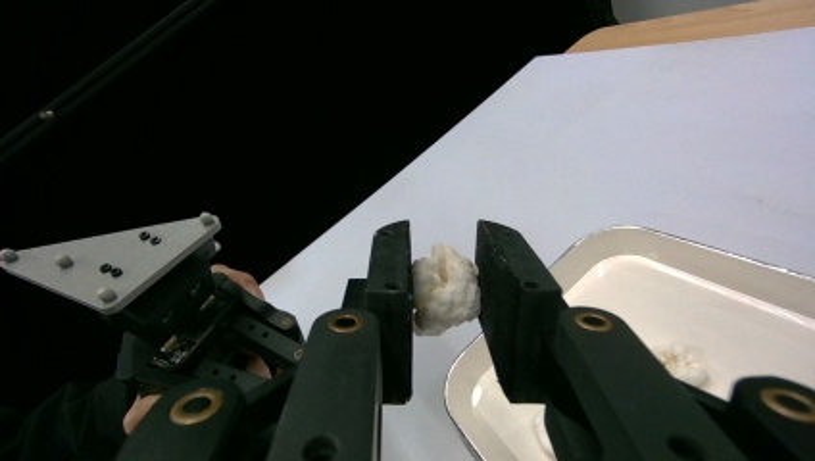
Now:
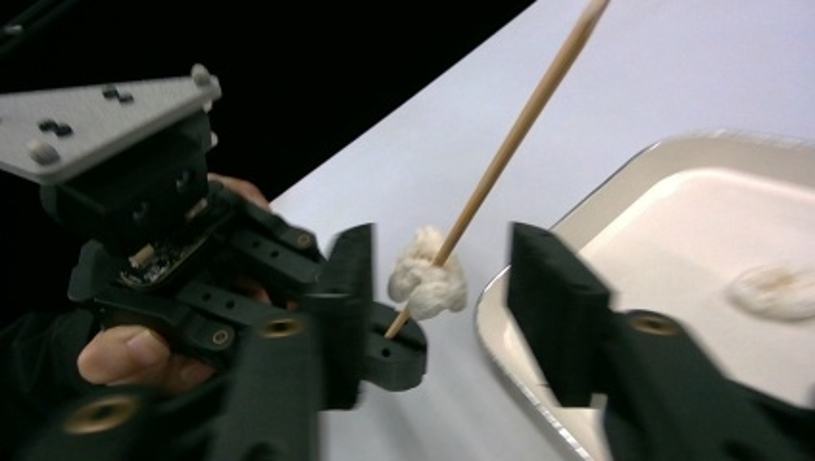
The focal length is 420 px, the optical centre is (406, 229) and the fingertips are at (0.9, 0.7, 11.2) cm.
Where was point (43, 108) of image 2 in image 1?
[100, 252]
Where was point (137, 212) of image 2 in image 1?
[165, 318]
